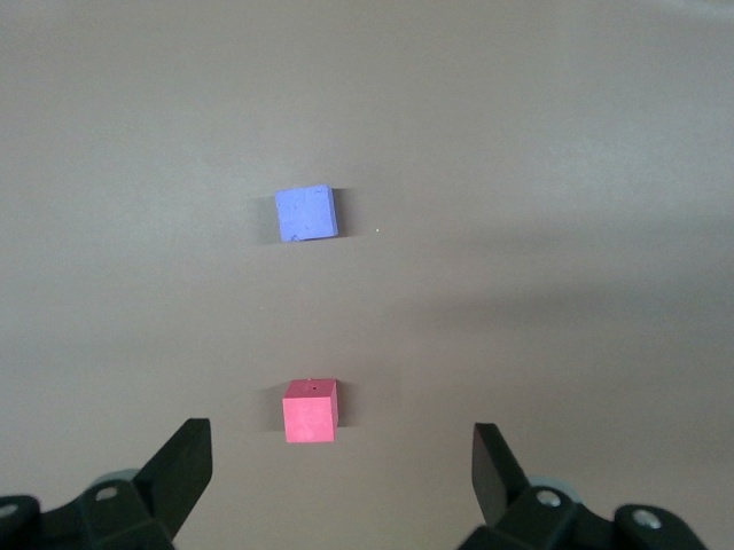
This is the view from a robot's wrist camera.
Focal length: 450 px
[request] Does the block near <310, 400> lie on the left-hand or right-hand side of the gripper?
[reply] Left
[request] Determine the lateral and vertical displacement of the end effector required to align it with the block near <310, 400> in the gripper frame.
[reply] 6.4 cm left and 11.8 cm down
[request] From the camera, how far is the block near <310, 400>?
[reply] 54.3 cm
